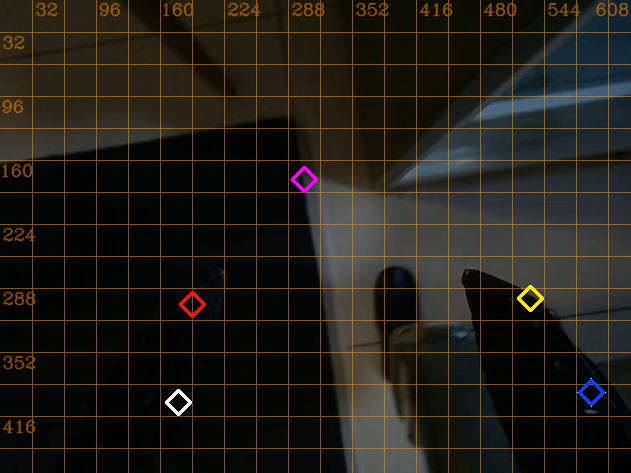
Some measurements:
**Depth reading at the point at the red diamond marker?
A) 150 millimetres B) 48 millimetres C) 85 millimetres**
C

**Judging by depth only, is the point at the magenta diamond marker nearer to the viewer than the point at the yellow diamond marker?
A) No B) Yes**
A

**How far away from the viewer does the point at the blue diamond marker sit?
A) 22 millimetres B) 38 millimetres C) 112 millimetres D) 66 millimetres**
D

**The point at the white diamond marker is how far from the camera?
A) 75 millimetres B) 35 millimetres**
A

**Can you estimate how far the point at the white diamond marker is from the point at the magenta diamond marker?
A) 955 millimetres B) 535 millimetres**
B

